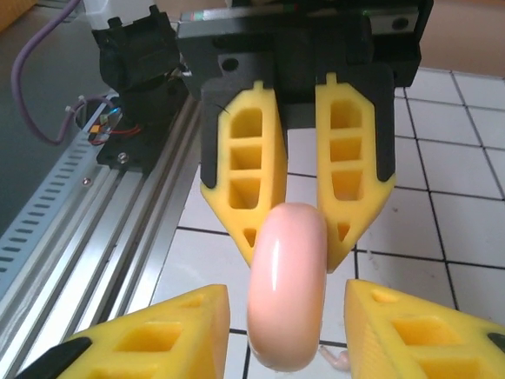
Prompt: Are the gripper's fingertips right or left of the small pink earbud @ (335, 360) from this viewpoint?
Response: left

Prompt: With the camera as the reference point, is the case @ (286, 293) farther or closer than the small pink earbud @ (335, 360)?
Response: closer

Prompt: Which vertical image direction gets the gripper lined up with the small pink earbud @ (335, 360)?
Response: down

